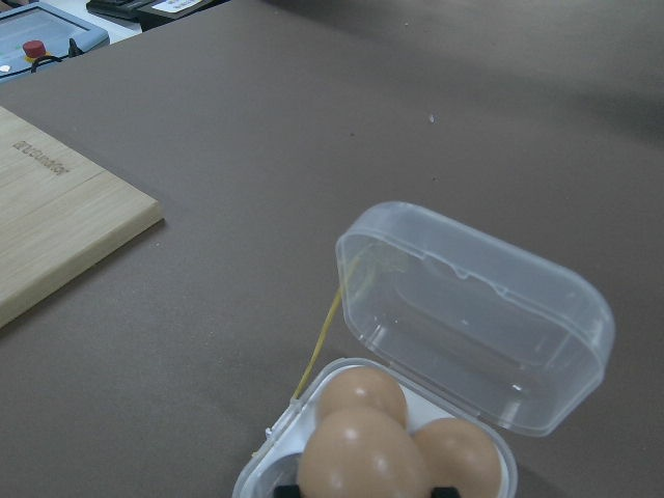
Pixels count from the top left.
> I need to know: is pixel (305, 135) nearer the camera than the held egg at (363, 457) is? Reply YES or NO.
NO
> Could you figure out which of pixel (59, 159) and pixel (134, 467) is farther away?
Pixel (59, 159)
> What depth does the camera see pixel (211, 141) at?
44.7 centimeters
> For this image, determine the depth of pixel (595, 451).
25.4 centimeters
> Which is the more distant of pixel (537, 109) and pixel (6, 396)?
Pixel (537, 109)
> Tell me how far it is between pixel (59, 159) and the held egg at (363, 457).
36.8 centimeters
